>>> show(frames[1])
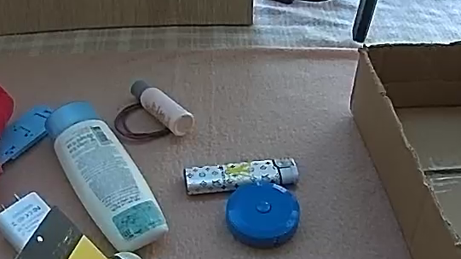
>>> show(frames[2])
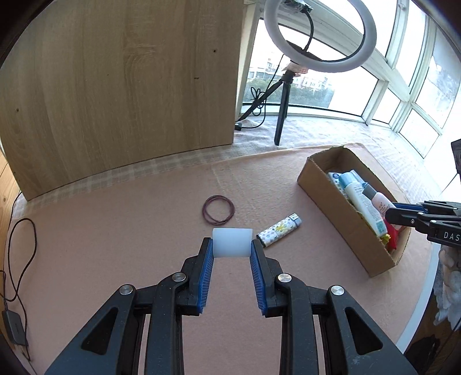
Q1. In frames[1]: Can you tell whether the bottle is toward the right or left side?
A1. Left

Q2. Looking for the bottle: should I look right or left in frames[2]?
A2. Right

